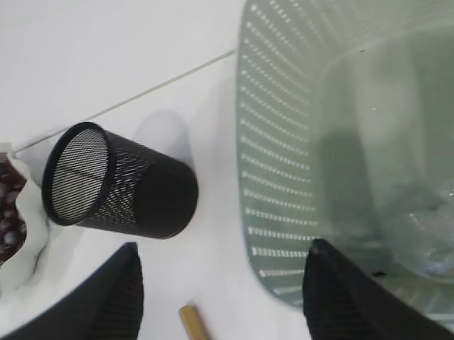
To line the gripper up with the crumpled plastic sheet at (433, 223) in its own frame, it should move 13.0 centimeters right and 5.2 centimeters down.
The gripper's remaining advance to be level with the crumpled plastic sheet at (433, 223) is 9.5 centimeters.
